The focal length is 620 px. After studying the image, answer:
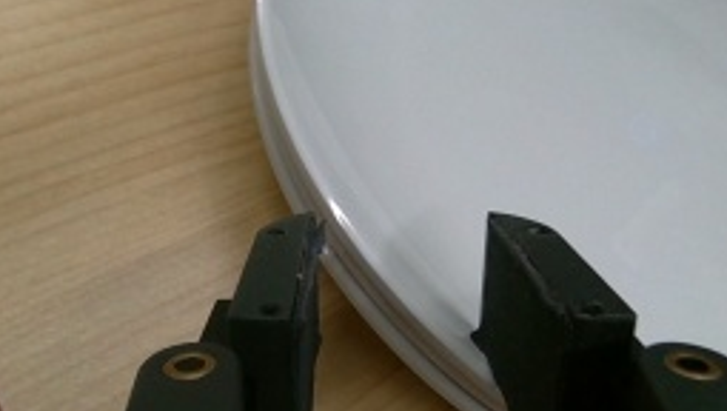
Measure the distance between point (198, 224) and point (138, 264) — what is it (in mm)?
16

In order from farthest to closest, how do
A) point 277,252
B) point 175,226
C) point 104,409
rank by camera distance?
point 175,226, point 104,409, point 277,252

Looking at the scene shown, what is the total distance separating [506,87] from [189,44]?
0.287 feet

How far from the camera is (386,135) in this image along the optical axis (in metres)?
0.145

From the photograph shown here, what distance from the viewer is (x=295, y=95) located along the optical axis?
0.114 meters

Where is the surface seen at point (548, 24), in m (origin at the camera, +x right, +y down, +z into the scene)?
(0.058, -0.056, 0.197)

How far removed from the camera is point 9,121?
0.433ft

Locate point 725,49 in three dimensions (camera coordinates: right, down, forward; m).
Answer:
(0.122, -0.052, 0.213)

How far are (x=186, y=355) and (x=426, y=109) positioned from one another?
4.25 inches

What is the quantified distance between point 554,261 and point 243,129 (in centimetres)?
9.2

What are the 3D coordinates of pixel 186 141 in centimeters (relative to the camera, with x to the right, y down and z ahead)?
(-4.1, -1.5, 14.5)

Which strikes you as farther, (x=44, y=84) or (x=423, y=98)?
(x=423, y=98)

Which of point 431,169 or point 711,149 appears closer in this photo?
point 431,169

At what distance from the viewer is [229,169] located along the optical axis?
5.71 inches

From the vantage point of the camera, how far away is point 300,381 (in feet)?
0.243

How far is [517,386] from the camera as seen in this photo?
0.083 meters

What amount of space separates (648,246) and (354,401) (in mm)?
94

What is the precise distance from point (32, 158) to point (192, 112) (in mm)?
37

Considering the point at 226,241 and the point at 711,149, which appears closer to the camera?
the point at 226,241

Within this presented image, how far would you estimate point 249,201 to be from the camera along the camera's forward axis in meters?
0.143

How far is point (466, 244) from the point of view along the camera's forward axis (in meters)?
0.138

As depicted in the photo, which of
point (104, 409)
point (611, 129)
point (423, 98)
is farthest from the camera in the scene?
point (611, 129)

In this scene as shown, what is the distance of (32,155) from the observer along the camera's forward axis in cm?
13.0
